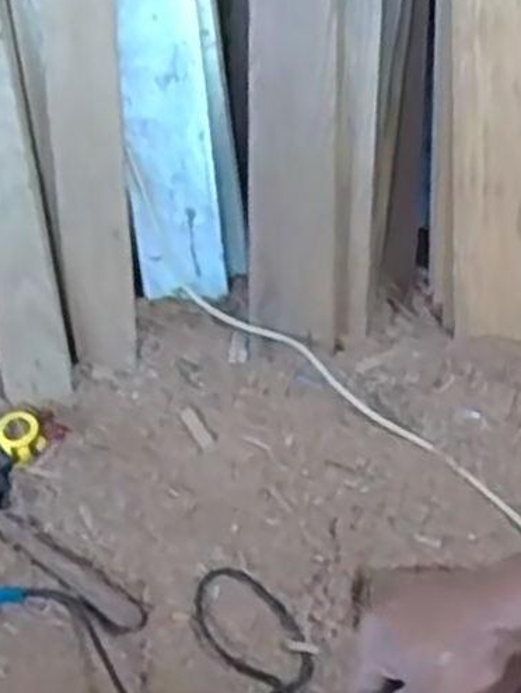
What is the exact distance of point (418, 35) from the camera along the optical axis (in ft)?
4.598

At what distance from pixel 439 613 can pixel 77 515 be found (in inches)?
35.76

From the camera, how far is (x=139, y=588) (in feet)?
4.454

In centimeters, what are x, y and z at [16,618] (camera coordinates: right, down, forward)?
(-28.6, 31.4, 134.9)

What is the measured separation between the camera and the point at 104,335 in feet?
5.039

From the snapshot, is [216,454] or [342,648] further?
[216,454]

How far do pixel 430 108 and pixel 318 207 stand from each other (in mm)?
208

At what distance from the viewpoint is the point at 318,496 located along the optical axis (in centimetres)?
140.5

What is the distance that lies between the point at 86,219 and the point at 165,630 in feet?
1.719

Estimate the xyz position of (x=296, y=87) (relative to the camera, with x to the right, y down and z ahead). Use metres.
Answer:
(0.048, -0.347, 1.435)

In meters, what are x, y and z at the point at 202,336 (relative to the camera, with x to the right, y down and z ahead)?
(-0.082, -0.015, 1.560)

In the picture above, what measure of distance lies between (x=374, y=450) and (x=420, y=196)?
1.244ft

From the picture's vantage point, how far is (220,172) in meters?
1.520

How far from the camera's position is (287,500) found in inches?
55.31

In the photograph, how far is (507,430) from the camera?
1.422m

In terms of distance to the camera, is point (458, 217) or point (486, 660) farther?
point (458, 217)

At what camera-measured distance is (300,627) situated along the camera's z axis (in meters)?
1.308

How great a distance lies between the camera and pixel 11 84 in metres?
1.341

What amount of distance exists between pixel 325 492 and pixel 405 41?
596 millimetres

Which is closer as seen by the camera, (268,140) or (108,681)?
(108,681)

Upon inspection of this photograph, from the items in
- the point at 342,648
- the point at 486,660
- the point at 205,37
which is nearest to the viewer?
the point at 486,660

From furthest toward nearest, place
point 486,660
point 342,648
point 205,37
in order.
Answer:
point 205,37 → point 342,648 → point 486,660

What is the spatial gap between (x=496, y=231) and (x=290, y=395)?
0.356m
